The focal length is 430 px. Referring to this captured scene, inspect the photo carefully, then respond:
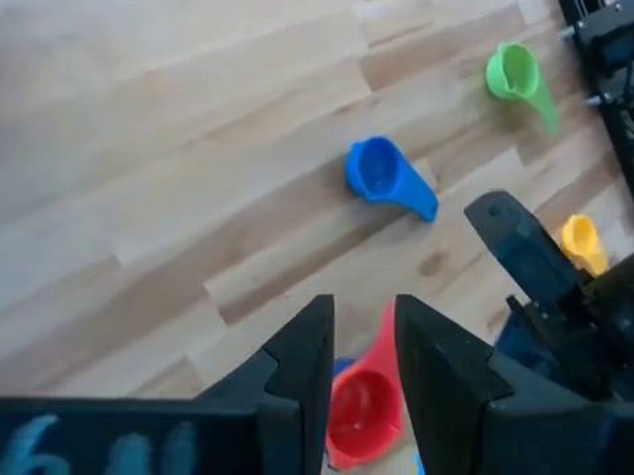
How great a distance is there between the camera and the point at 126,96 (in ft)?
1.160

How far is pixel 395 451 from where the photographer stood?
439 millimetres

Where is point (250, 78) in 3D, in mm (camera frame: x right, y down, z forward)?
(-62, -148, 400)

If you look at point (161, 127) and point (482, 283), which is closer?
point (161, 127)

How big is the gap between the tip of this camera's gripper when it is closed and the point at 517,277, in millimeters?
84

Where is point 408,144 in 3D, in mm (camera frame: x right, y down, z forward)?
(102, -103, 473)

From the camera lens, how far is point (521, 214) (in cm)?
16.8

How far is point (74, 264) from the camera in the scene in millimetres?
330

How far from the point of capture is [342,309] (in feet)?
1.392

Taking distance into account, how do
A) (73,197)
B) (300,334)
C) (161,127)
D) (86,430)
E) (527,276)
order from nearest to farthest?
(86,430) < (300,334) < (527,276) < (73,197) < (161,127)

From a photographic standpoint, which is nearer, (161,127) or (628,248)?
(161,127)

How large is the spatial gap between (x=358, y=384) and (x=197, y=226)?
205 millimetres

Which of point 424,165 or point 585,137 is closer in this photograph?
point 424,165

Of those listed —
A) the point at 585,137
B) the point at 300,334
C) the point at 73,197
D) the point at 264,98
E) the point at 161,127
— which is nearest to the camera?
the point at 300,334

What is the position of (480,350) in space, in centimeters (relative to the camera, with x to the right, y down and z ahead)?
(2.9, 2.0, 7.4)

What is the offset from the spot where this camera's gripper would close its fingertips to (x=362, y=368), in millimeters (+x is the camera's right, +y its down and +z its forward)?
(26, 94, 259)

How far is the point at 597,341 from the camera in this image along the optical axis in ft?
0.568

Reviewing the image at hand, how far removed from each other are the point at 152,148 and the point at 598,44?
616 millimetres

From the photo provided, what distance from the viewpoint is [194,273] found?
1.204 feet

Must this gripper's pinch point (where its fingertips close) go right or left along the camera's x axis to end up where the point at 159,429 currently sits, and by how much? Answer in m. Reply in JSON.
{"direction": "left", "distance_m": 0.027}

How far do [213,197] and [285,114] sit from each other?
0.357ft

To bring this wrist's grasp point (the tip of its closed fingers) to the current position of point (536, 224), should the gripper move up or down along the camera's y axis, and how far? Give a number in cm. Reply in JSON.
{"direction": "up", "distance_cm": 2.5}

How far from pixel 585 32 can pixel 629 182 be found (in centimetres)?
24.0

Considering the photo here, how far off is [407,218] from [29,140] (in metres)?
0.348

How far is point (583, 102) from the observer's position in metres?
0.617

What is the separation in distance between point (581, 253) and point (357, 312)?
345 millimetres

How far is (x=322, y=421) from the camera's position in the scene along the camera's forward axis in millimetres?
80
